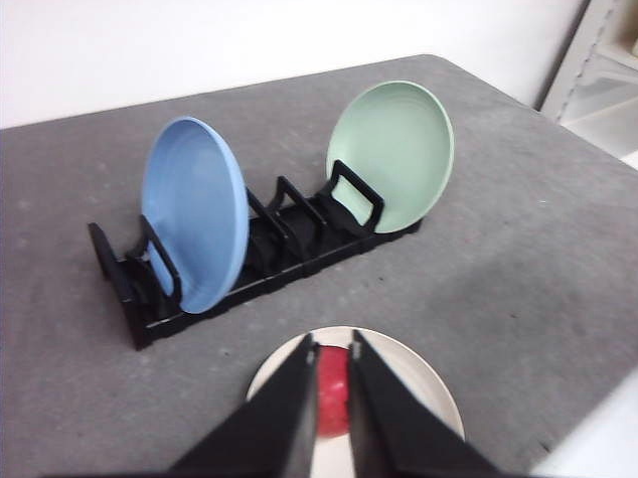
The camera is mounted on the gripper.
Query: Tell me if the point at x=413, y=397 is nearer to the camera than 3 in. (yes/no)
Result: no
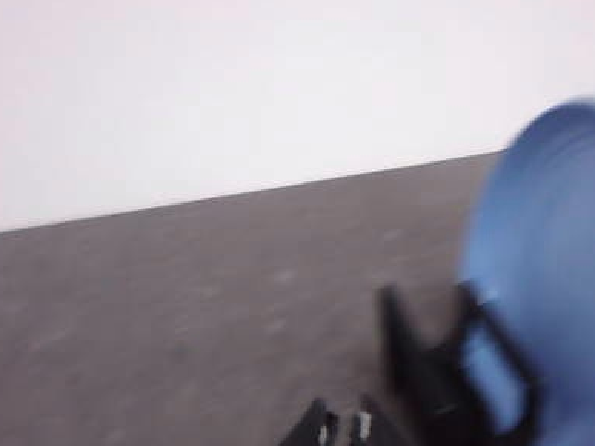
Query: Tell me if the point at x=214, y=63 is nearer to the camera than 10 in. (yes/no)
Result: no
